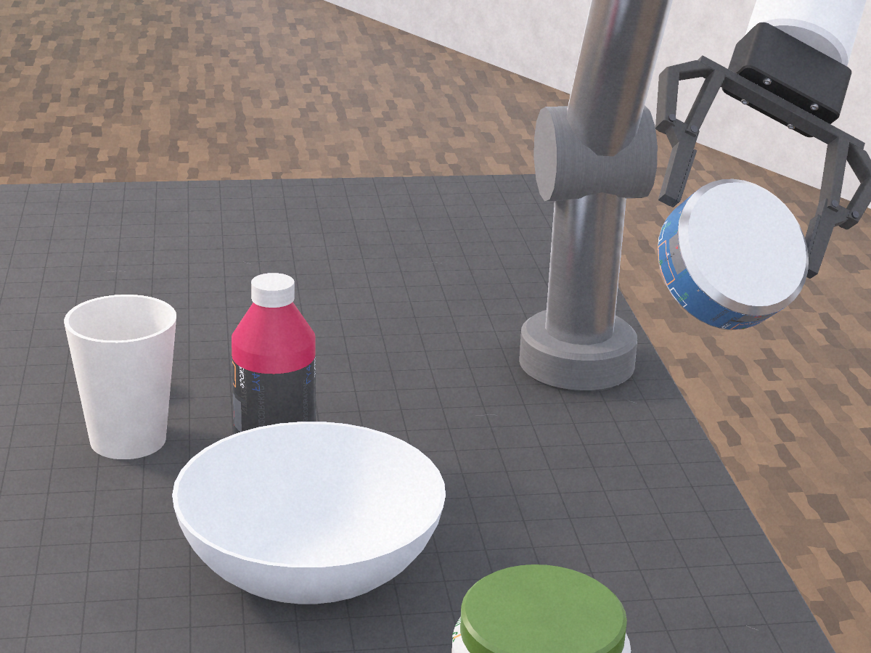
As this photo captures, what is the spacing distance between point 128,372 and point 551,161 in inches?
14.05

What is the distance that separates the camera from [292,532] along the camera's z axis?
1.052 m

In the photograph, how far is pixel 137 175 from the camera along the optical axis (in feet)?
11.732

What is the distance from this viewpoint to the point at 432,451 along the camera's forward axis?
116.2cm

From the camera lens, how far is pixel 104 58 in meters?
4.399

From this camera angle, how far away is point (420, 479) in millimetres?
1041

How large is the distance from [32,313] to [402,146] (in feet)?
8.244

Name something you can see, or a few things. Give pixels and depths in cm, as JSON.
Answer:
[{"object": "can", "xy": [732, 255], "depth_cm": 88.9}, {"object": "bowl", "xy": [308, 509], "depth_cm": 106.8}]

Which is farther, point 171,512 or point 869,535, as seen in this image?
point 869,535

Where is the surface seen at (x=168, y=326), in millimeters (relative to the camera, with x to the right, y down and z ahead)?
(-191, 0, 1107)

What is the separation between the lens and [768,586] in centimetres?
102.1

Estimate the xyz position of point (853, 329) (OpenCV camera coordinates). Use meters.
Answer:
(0.802, 0.006, 2.963)

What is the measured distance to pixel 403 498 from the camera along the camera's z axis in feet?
3.439

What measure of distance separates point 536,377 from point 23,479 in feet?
1.356

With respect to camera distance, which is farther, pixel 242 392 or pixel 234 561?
pixel 242 392

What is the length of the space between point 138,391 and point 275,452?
115 millimetres

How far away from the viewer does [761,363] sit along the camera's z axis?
282.1cm

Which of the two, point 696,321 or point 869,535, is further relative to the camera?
point 696,321
